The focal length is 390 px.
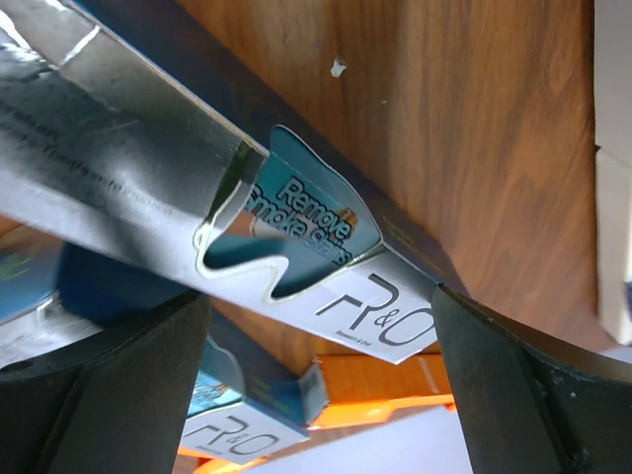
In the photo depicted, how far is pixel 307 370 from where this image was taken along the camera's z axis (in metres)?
0.250

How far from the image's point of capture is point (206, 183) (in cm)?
8.7

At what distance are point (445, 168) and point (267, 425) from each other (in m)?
0.155

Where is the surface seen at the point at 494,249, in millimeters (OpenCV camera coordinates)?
(93, 3, 211)

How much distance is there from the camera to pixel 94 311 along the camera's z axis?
11.0cm

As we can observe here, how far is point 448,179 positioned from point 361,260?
0.067 metres

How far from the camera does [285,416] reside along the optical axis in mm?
213

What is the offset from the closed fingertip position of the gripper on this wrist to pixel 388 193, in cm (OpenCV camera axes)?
(2.8, -3.8, 1.0)

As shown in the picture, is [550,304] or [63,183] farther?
[550,304]

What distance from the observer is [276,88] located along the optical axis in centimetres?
11.5

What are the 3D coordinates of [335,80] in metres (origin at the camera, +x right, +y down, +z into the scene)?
(0.003, -0.050, 0.119)

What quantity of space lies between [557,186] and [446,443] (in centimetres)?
34.9

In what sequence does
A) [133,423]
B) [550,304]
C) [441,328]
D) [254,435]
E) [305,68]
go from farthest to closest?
[550,304]
[254,435]
[441,328]
[305,68]
[133,423]

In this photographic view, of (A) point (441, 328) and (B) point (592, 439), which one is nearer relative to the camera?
(B) point (592, 439)

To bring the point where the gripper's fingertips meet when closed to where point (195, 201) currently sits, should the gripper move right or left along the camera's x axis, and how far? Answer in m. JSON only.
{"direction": "left", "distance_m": 0.028}

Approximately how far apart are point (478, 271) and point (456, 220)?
0.177 ft

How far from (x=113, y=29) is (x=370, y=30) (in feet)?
0.235

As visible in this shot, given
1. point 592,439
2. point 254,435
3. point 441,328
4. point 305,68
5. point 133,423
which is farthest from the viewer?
point 254,435

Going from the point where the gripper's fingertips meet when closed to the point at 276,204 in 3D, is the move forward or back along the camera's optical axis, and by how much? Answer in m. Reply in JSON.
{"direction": "back", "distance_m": 0.052}

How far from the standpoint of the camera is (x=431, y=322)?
0.525ft

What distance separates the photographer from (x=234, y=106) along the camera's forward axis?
8.7 cm

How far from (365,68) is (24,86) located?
8.7cm

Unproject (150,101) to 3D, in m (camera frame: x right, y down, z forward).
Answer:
(-0.033, -0.027, 0.073)

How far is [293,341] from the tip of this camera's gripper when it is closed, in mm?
87

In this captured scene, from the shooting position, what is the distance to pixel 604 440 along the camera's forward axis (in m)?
0.060

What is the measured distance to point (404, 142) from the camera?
0.143 metres

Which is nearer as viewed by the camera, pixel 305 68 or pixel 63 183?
pixel 63 183
